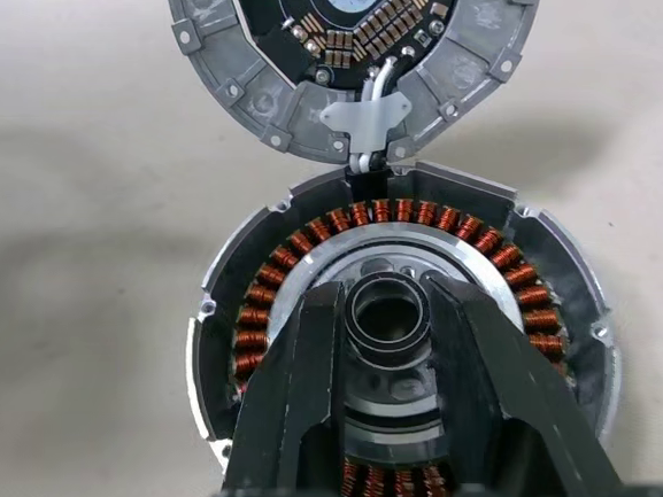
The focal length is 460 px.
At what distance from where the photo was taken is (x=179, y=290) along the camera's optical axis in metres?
0.143

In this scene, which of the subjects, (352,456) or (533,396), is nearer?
(533,396)

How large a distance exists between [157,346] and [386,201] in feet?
0.261

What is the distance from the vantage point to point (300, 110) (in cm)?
11.7

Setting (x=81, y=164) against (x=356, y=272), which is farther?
(x=81, y=164)

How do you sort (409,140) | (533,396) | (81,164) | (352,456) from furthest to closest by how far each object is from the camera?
(81,164) → (409,140) → (352,456) → (533,396)

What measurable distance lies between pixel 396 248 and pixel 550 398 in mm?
54

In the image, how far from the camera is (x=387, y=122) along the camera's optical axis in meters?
0.115

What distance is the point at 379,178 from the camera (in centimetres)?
12.1

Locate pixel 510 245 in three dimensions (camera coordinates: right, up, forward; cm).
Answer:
(4.4, 0.1, 11.1)

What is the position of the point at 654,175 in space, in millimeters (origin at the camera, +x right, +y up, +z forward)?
(101, 23, 138)

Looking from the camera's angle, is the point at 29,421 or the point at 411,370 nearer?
the point at 411,370

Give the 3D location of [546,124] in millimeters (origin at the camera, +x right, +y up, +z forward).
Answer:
(74, 43, 153)

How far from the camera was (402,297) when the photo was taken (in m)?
0.105

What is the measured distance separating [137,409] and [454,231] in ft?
0.325

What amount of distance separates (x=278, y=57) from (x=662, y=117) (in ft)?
0.425

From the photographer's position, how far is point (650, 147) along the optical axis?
0.471 feet

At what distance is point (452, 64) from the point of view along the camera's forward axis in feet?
0.364

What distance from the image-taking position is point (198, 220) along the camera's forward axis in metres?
0.156

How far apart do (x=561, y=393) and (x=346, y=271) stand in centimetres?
5.5

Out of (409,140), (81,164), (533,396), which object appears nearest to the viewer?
(533,396)

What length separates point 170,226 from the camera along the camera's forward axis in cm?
15.7

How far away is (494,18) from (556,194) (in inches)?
2.35
